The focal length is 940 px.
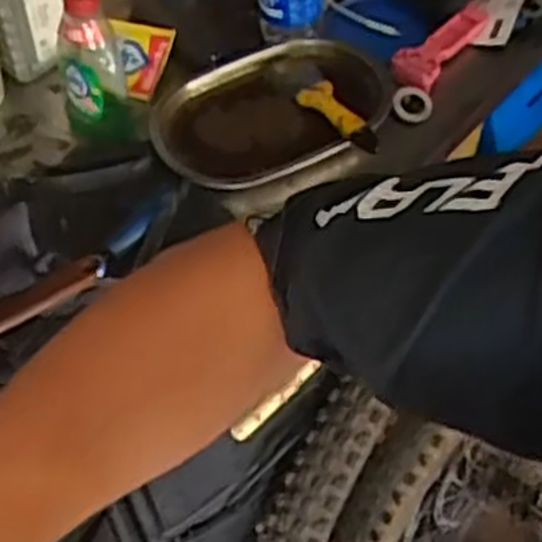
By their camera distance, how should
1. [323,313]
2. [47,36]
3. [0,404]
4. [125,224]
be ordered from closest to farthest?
1. [0,404]
2. [323,313]
3. [125,224]
4. [47,36]

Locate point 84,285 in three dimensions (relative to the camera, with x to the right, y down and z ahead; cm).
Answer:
(-14.7, 1.2, 73.4)

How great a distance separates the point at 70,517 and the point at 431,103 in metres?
0.625

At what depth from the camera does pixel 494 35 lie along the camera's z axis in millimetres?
909

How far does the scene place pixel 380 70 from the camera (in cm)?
88.2

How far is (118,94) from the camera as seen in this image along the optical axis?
0.893 m

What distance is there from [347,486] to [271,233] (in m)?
0.540

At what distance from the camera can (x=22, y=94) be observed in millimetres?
910

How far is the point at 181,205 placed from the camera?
31.49 inches

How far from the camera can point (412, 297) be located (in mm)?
353

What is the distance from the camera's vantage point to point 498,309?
33.6 centimetres

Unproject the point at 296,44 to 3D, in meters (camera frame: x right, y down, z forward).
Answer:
(0.025, -0.222, 0.913)

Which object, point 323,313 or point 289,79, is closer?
point 323,313

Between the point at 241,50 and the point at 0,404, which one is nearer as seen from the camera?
the point at 0,404

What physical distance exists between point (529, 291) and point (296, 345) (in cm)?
11.7

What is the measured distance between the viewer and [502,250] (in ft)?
1.075

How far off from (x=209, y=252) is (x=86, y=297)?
351mm

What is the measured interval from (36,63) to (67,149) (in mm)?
102

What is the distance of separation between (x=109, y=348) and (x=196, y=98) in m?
0.548

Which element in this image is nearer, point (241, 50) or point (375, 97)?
point (375, 97)

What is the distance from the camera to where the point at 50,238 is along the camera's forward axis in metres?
0.794

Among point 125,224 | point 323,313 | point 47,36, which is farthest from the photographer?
point 47,36

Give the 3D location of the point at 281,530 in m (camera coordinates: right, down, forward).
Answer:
(0.010, 0.249, 0.913)
